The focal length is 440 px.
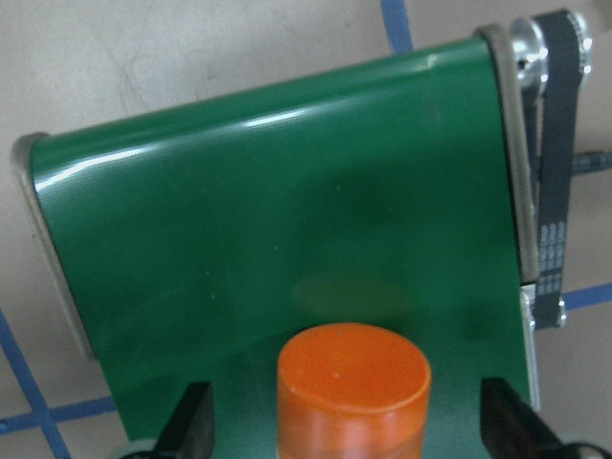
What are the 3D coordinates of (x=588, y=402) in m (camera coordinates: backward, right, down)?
(-0.239, 0.152, 0.093)

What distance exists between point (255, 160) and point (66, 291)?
0.080 m

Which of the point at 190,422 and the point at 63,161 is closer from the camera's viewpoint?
the point at 190,422

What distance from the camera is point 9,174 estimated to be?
8.60 inches

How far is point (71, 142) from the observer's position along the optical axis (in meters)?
0.144

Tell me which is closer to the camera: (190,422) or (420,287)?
(190,422)

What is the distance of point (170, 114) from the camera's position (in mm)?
143

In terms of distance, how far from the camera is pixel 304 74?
200mm

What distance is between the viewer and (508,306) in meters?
0.151

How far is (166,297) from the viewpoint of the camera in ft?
0.502

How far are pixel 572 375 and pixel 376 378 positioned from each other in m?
0.161

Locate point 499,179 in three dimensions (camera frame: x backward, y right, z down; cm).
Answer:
(-14.0, 6.0, -1.6)

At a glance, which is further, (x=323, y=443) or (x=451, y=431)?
(x=451, y=431)

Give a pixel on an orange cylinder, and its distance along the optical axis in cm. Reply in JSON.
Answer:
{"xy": [354, 392], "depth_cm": 12.9}

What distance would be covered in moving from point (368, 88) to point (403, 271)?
2.37 inches

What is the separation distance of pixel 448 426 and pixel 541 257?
0.072 meters

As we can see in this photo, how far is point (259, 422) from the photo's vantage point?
0.165 metres

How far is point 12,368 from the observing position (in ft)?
0.813
